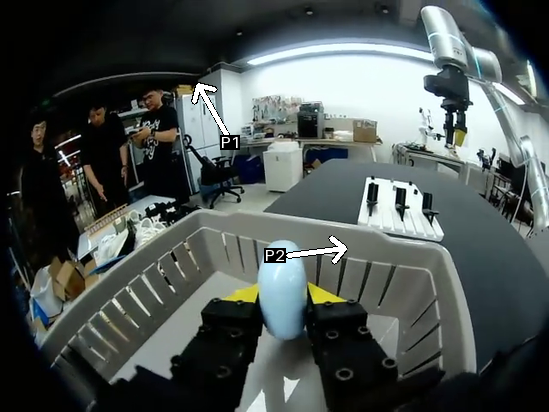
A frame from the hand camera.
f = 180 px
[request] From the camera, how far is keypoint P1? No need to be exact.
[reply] 3.0 m
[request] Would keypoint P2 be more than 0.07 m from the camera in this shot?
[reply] yes
